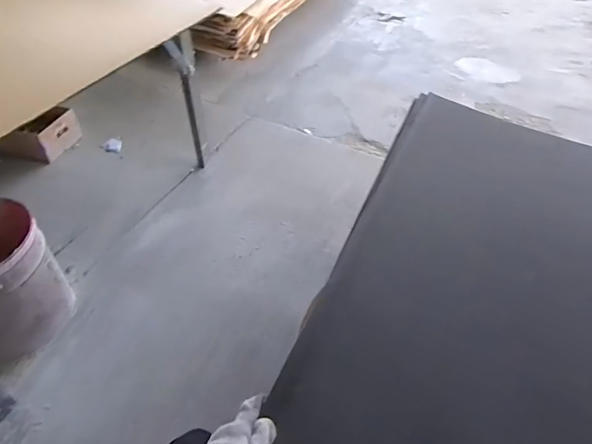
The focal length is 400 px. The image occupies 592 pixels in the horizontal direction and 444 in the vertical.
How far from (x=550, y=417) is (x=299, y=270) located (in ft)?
3.096

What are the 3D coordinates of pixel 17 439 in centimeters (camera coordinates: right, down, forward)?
(-75.9, 58.7, 110.6)

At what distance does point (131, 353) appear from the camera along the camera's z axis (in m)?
1.268

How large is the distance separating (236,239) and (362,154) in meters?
0.778

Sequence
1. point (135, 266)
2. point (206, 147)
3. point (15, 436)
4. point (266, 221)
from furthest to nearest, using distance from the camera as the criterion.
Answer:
point (206, 147), point (266, 221), point (135, 266), point (15, 436)

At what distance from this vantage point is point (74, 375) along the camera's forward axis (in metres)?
1.198

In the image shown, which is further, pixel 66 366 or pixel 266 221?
pixel 266 221

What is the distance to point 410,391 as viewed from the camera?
2.006ft

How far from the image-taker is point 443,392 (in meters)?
0.605

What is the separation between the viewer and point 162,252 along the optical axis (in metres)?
1.494

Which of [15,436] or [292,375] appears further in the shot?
[15,436]

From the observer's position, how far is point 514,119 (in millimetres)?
2411

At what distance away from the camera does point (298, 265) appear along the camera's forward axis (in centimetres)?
157.7

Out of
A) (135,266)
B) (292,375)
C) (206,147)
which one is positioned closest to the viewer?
(292,375)

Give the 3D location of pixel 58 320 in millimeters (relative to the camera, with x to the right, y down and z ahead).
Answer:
(-761, 312, 1278)

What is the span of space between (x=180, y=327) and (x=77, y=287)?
1.413ft

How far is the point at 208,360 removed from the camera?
4.292 ft

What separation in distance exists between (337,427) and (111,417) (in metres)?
0.875

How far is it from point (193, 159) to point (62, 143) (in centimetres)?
69.1

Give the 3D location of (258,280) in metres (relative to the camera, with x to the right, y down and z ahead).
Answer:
(-0.144, 0.215, 1.520)

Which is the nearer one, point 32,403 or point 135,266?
point 32,403

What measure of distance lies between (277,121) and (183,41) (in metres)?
0.871

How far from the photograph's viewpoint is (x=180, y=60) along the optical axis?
1467 mm
